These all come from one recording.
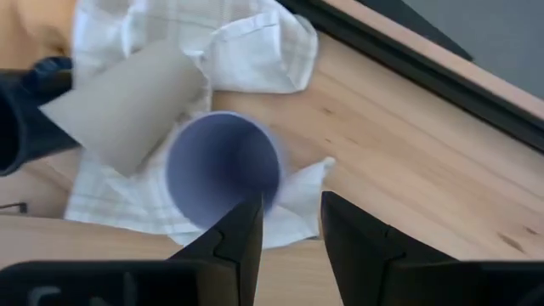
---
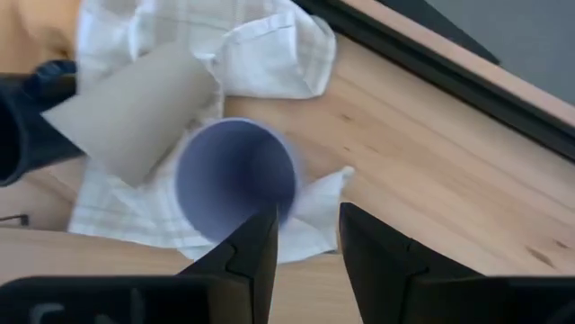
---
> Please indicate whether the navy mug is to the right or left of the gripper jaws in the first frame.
Left
